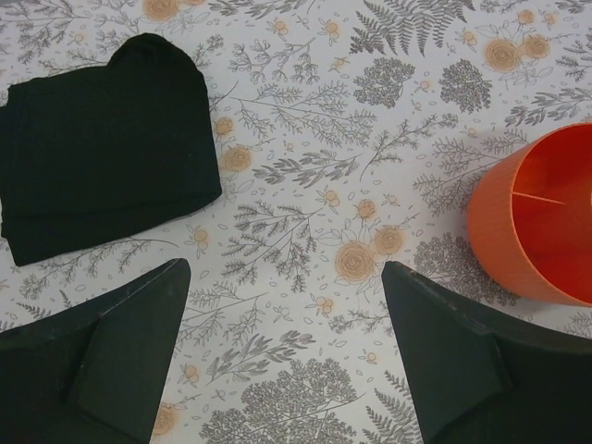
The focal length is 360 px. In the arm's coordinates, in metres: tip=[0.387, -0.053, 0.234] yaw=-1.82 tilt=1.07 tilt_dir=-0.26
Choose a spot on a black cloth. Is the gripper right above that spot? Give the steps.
Black cloth: at (107, 152)
Where the gripper would land: (279, 286)
Error right in the image ≈ -0.174 m
Error up in the image ≈ 0.128 m
Image right, in the arm's axes = (cos(yaw), sin(yaw)) = (cos(-1.82), sin(-1.82)) = (-0.247, -0.969)
Image up, in the arm's axes = (-sin(yaw), cos(yaw)) = (0.969, -0.247)
Move = error right × image right + error up × image up = -0.174 × (-0.247, -0.969) + 0.128 × (0.969, -0.247) = (0.167, 0.137) m
Goal = tip + move = (0.387, -0.053) + (0.167, 0.137) = (0.554, 0.084) m
Length of the move = √(0.167² + 0.137²) = 0.216 m
Lined up (within 0.02 m)? 0.216 ≥ 0.02, so no
